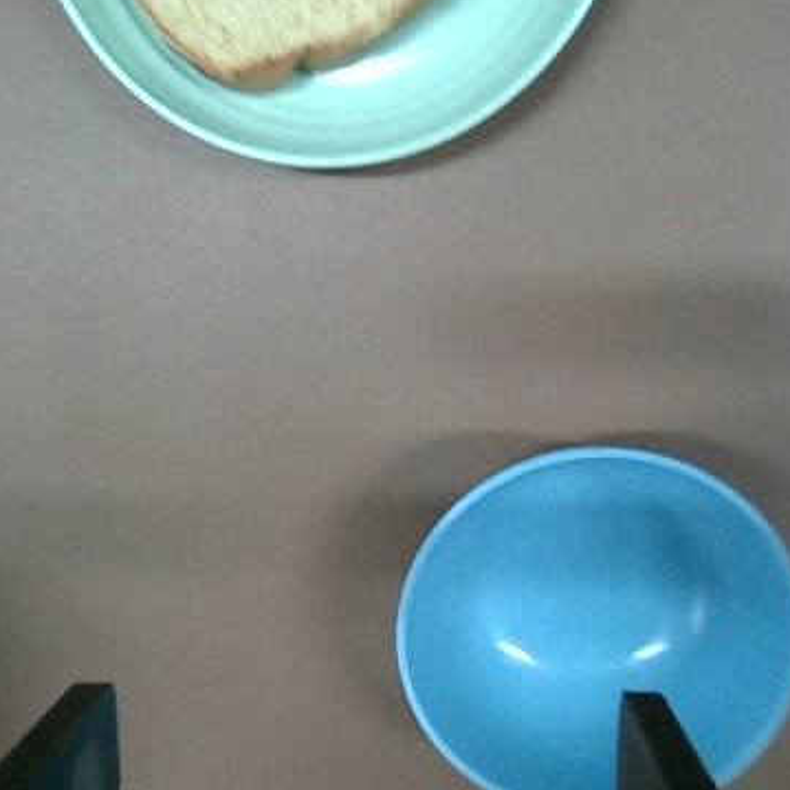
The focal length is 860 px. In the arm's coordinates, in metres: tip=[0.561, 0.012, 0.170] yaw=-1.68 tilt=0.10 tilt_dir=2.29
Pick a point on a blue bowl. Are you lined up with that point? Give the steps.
Blue bowl: pixel (604, 623)
Going straight down, the gripper lands at: (425, 503)
Error right in the image ≈ 0.068 m
Error up in the image ≈ -0.046 m
Image right, in the arm's axes = (cos(yaw), sin(yaw)) = (cos(-1.68), sin(-1.68)) = (-0.109, -0.994)
Image up, in the arm's axes = (-sin(yaw), cos(yaw)) = (0.994, -0.109)
Move = error right · image right + error up · image up = 0.068 · (-0.109, -0.994) + (-0.046) · (0.994, -0.109) = (-0.053, -0.063) m
New position = tip + move = (0.561, 0.012) + (-0.053, -0.063) = (0.508, -0.051) m
Distance to move = √((-0.053)² + (-0.063)²) = 0.082 m
Lined up (within 0.02 m)? 0.082 ≥ 0.02, so no
